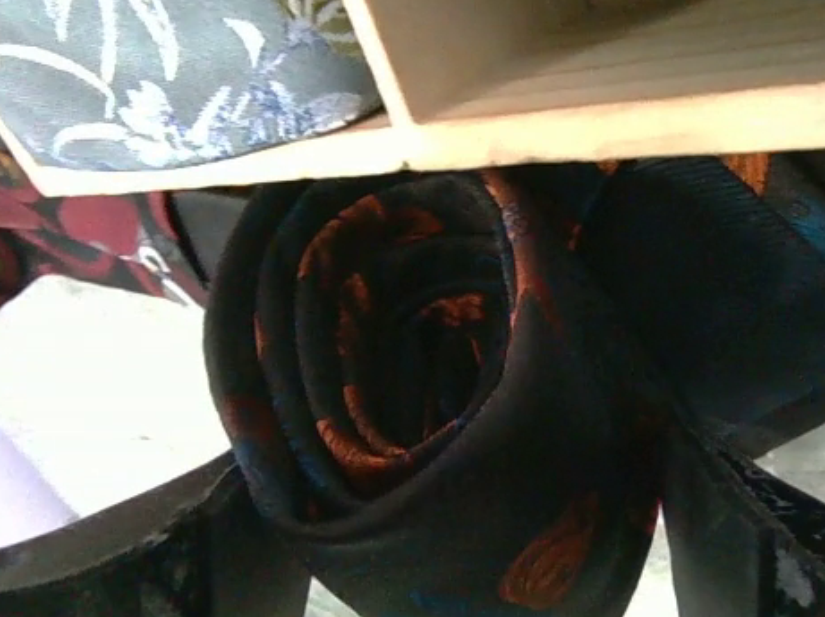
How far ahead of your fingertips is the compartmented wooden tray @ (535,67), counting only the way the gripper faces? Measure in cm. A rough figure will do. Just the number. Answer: 1
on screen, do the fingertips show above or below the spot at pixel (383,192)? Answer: below
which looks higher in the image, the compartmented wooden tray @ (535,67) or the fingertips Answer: the compartmented wooden tray @ (535,67)
